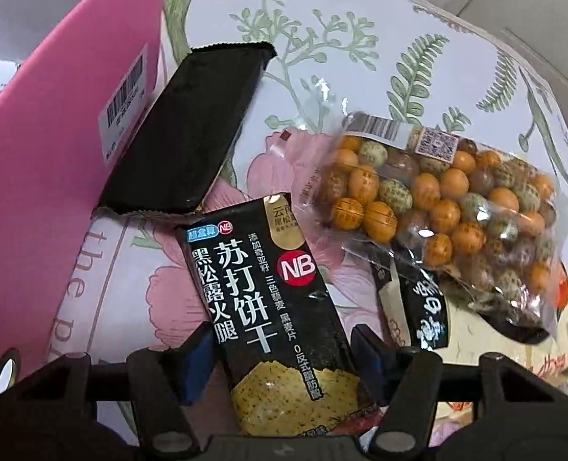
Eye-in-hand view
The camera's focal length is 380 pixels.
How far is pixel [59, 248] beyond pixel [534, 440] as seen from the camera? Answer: about 8.3 cm
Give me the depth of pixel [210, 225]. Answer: about 16.7 cm
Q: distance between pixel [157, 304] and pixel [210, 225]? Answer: about 4.6 cm
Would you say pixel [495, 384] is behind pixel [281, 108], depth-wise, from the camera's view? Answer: nope
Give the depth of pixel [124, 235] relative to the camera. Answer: about 17.8 cm
